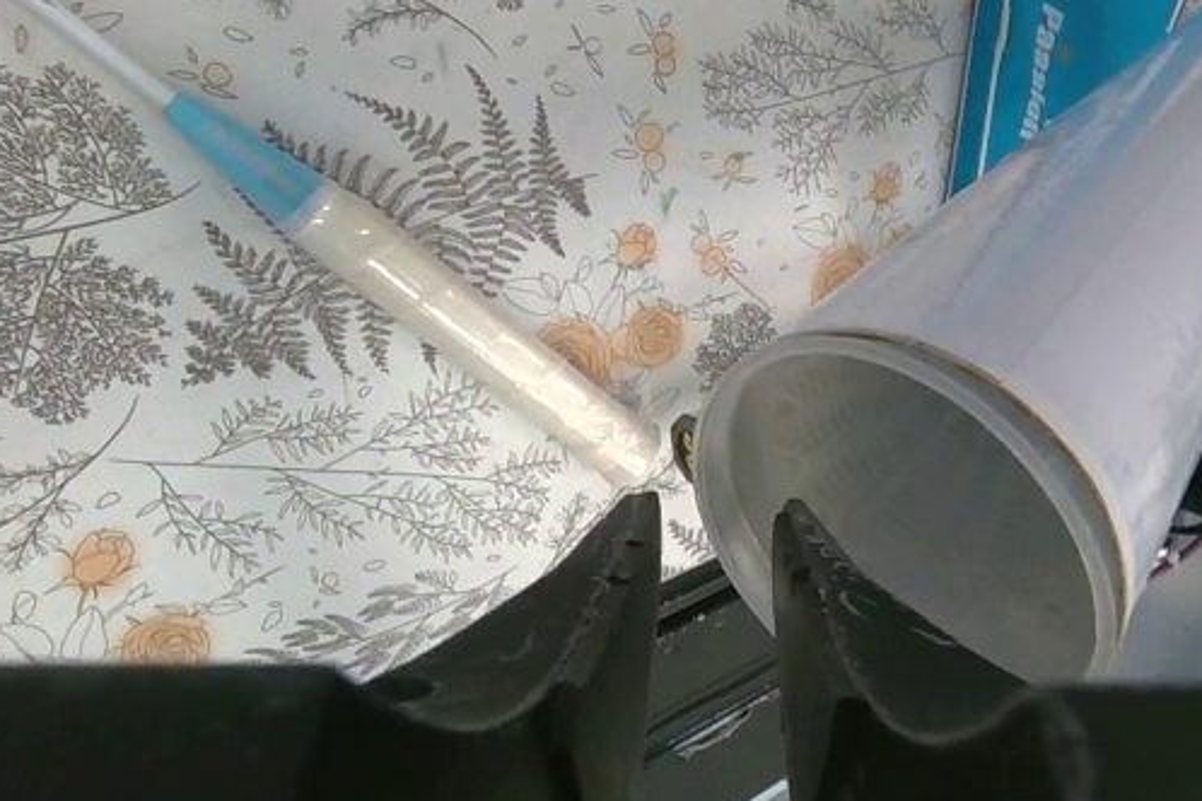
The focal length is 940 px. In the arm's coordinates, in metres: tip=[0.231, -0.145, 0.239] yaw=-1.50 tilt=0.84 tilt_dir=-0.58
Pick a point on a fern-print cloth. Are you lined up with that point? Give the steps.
Fern-print cloth: at (633, 51)
Going straight down, the gripper lands at: (355, 322)
Gap right in the image ≈ 0.111 m
Gap up in the image ≈ 0.099 m
Image right, in the arm's axes = (cos(yaw), sin(yaw)) = (cos(-1.50), sin(-1.50)) = (0.071, -0.997)
Image up, in the arm's axes = (-sin(yaw), cos(yaw)) = (0.997, 0.071)
Move = gap right * image right + gap up * image up = 0.111 * (0.071, -0.997) + 0.099 * (0.997, 0.071) = (0.107, -0.104) m
Goal = tip + move = (0.231, -0.145) + (0.107, -0.104) = (0.338, -0.249) m
Distance to move = sqrt(0.107^2 + (-0.104)^2) = 0.149 m
Lined up (within 0.02 m)? 0.149 >= 0.02, so no
